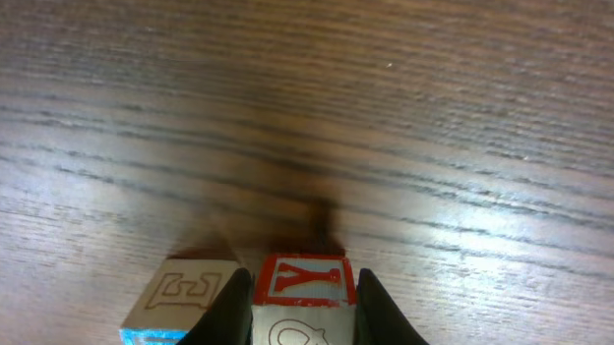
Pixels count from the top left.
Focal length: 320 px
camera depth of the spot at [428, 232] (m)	0.108
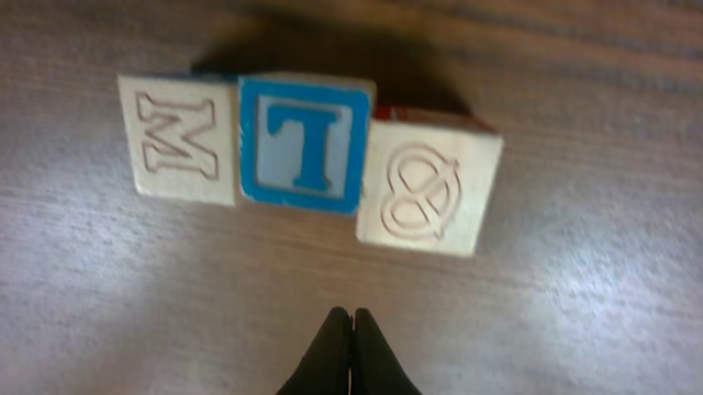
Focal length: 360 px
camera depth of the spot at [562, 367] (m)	0.133
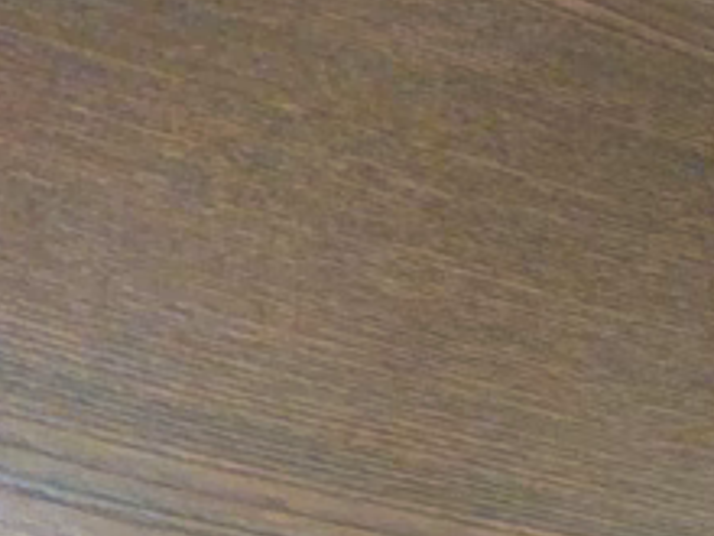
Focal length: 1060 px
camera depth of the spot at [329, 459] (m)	0.296
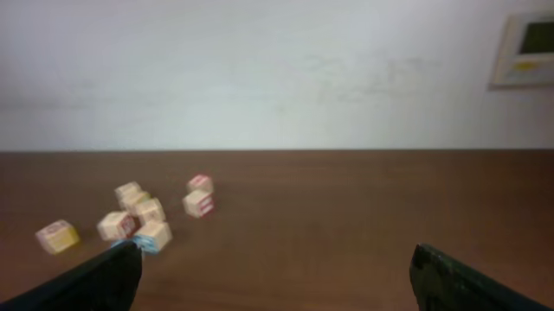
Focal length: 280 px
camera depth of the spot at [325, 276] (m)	0.345
